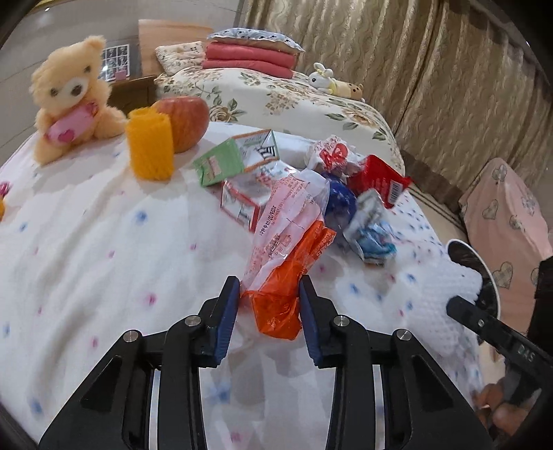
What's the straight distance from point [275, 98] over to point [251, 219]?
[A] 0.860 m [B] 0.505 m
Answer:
A
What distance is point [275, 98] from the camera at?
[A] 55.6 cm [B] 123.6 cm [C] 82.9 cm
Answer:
C
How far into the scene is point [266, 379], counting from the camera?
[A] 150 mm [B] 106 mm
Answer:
B
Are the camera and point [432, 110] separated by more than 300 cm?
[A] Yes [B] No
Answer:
B
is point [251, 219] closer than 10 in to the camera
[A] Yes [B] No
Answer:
A
